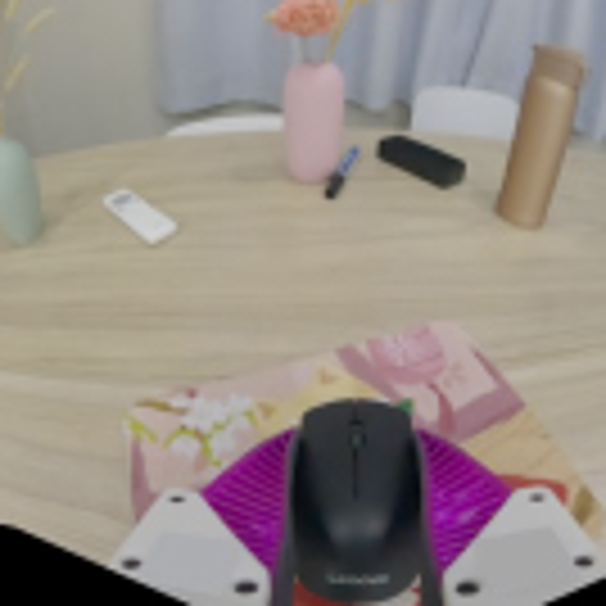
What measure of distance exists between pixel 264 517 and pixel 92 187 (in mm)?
541

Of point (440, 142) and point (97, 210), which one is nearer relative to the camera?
point (97, 210)

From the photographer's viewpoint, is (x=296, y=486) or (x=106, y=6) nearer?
(x=296, y=486)

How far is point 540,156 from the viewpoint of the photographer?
0.338 metres

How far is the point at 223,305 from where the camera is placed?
31.7cm

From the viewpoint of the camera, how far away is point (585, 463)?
0.196 metres

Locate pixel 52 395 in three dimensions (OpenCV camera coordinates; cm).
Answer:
(-19.4, 7.1, 24.8)

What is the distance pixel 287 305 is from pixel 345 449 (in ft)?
0.632

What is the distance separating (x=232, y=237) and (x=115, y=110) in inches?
34.76

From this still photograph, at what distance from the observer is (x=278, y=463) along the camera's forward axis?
12.4cm

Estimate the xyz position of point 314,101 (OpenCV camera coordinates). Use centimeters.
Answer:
(0.6, -21.8, 39.2)

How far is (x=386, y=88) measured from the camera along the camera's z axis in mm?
839

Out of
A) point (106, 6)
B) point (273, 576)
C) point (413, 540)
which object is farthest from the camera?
point (106, 6)

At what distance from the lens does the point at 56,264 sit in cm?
36.3

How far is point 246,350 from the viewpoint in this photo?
11.12 inches

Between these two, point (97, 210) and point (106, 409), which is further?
point (97, 210)

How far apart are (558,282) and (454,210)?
151 millimetres

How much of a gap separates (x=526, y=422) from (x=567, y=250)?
0.822 feet

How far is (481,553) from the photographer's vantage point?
0.069 metres

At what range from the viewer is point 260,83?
0.905m

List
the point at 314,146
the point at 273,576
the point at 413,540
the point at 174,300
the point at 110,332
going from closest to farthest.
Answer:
the point at 273,576 → the point at 413,540 → the point at 110,332 → the point at 174,300 → the point at 314,146

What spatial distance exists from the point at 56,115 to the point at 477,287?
4.035 feet

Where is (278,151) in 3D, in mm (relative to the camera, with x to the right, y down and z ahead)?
(-41, -219, 548)
